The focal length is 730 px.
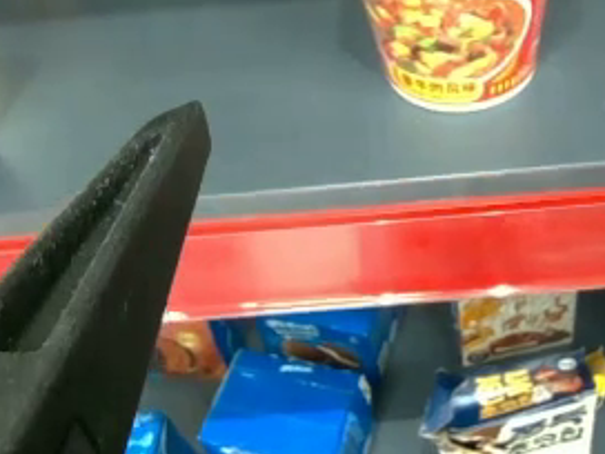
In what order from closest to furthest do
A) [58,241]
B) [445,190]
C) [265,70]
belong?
1. [58,241]
2. [445,190]
3. [265,70]

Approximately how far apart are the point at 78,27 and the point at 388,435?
42.1 cm

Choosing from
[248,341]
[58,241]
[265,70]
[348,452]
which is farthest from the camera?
[248,341]

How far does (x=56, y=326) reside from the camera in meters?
0.089

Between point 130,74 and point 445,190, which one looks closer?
point 445,190

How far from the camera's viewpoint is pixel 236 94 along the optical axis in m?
0.319

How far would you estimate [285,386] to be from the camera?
0.596 m

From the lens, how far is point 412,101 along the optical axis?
0.293m

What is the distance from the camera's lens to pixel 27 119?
337mm

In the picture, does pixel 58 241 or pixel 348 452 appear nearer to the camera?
pixel 58 241

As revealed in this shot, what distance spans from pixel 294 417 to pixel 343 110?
1.112 feet

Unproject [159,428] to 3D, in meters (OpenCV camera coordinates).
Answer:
(-0.105, 0.151, 0.599)

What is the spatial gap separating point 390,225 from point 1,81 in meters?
0.201

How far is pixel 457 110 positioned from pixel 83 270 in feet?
0.698

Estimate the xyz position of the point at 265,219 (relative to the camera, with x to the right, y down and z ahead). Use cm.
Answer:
(-1.3, -0.3, 27.9)

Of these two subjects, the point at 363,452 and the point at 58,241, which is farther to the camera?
the point at 363,452

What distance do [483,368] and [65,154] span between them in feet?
1.020

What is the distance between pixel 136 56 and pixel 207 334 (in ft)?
1.203

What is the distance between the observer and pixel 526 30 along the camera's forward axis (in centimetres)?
25.8

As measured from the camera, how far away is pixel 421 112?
0.289 m

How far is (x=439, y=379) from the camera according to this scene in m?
0.504

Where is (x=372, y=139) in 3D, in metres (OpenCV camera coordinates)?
(0.027, -0.034, 0.284)

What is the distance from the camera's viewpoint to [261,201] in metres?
0.278
